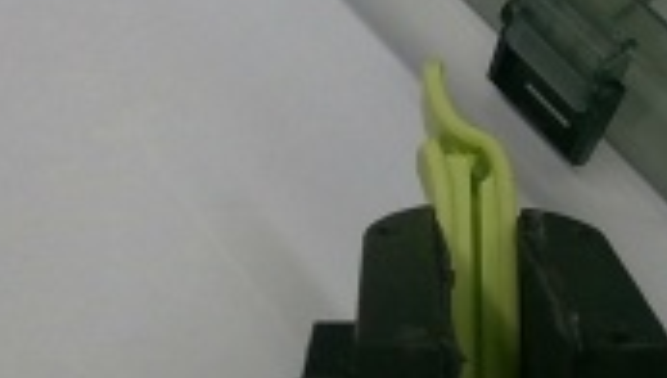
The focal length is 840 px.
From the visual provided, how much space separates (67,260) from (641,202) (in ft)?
0.370

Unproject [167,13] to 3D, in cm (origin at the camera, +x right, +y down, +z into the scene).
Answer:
(-3.6, -3.8, 19.0)

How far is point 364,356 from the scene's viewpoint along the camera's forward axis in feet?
0.240

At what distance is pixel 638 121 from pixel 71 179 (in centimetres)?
11.1

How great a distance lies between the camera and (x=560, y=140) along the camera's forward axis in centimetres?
16.2

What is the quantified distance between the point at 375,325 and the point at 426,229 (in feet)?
0.061

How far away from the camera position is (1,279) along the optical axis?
0.164 meters

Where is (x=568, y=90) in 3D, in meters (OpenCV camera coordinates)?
(0.042, -0.018, 0.148)

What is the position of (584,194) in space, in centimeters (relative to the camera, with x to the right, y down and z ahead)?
(5.0, 0.1, 16.4)

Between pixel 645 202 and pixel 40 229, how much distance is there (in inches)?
4.69

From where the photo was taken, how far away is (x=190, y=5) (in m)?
0.191

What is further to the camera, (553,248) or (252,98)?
(252,98)

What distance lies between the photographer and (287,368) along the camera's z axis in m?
0.152

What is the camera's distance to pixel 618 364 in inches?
2.80

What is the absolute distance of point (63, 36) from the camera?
18.9 cm

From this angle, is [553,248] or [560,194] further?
[560,194]

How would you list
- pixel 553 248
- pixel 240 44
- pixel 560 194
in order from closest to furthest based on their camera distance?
1. pixel 553 248
2. pixel 560 194
3. pixel 240 44

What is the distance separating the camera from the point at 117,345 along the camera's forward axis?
15.6 centimetres

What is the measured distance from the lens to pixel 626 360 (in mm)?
71

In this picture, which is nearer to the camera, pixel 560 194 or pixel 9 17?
pixel 560 194

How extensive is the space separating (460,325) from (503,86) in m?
0.089

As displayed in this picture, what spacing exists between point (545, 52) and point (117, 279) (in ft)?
0.296

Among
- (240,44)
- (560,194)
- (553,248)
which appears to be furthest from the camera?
(240,44)
